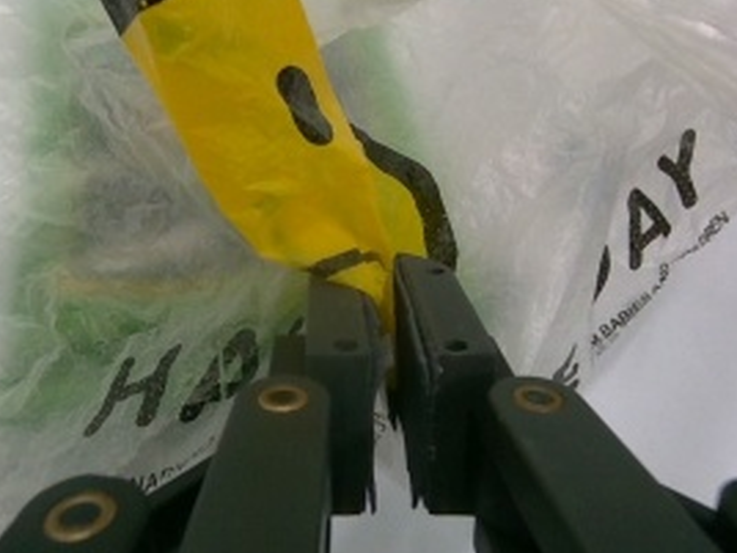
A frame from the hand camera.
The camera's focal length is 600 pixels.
Q: i need the depth for the surface at (317, 127)
A: 0.097 metres.
Q: What's the length of the vector from the surface at (686, 477) to the surface at (199, 122)?
A: 0.149 metres.
Q: The surface at (730, 372) from the surface at (317, 127), distance?
A: 0.151 metres.
Q: Estimate the extra distance from the camera to the surface at (675, 361) compared with the surface at (295, 389).
A: 0.108 metres.
Q: From this vantage point, how far off is the surface at (270, 452)?
A: 0.062 metres.
Q: Is the surface at (199, 122) less than 0.07 metres away from where the picture was taken? Reply YES or NO.
A: NO.
Q: Estimate the distance between the camera and the surface at (686, 477).
A: 0.161 metres.
